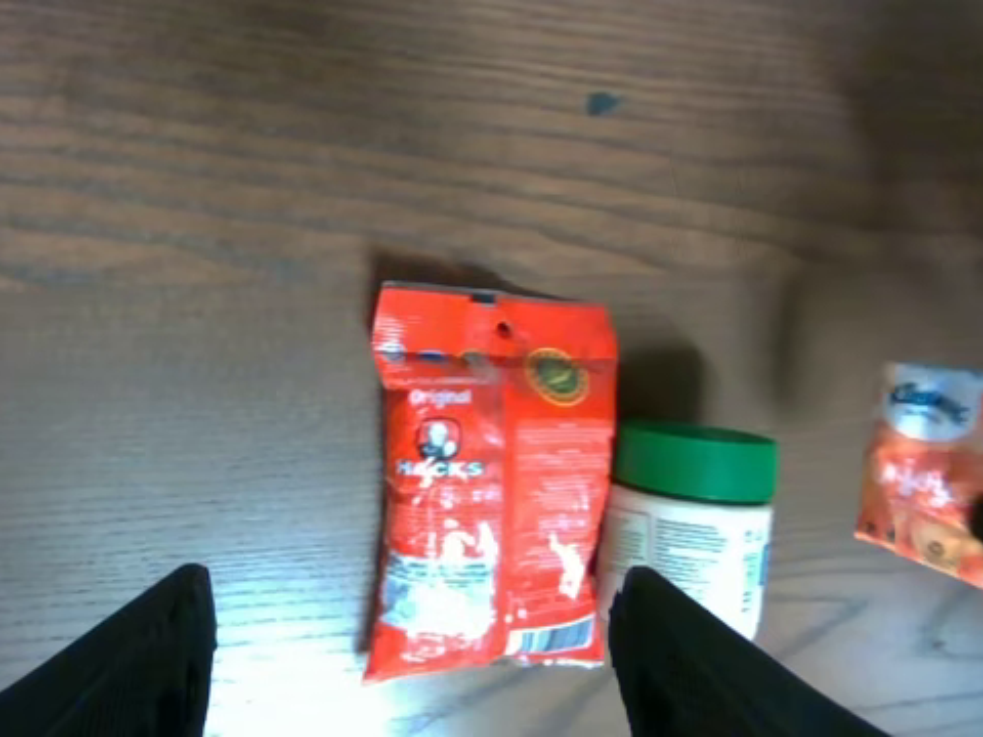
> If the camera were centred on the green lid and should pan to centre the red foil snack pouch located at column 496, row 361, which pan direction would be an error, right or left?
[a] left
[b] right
b
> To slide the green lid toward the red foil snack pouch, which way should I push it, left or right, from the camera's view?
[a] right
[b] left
b
